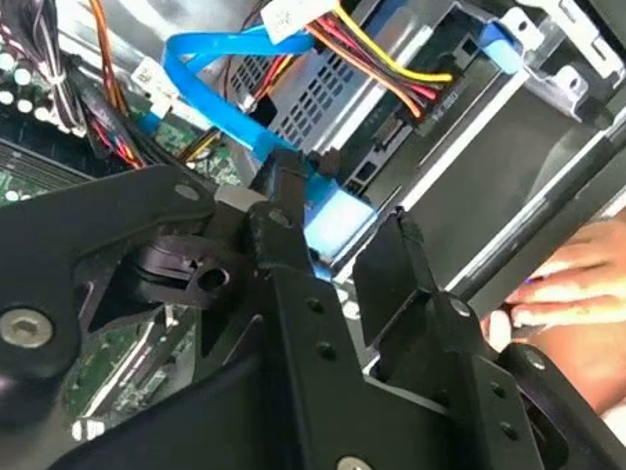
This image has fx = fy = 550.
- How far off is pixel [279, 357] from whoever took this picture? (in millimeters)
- It's about 78 mm away.
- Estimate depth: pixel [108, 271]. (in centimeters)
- Roughly 8.9 cm from the viewpoint.
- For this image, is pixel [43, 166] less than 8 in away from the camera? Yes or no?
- No
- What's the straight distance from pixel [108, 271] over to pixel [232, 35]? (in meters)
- Around 0.126 m.
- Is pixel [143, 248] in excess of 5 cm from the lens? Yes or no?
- Yes
